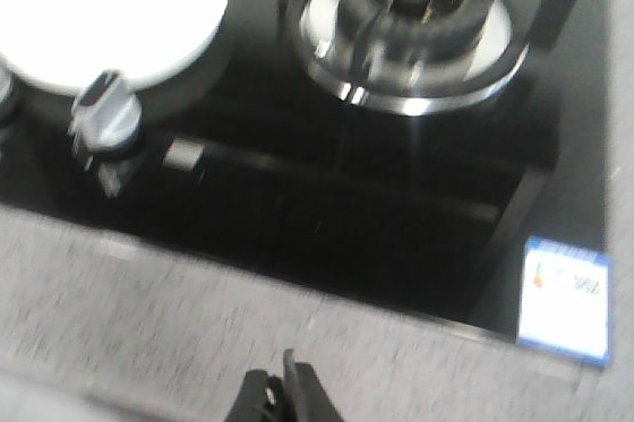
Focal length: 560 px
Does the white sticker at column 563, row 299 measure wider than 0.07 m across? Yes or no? No.
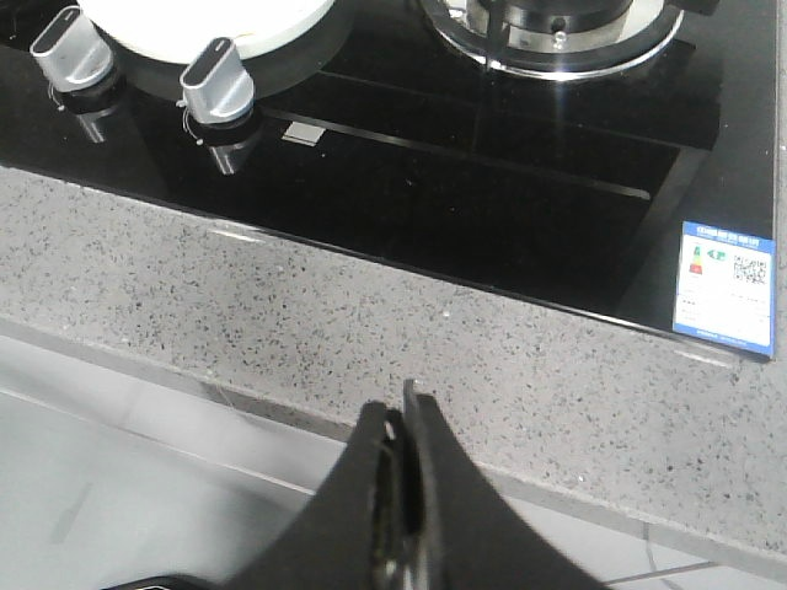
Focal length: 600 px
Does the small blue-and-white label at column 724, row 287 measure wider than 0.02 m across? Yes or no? Yes.
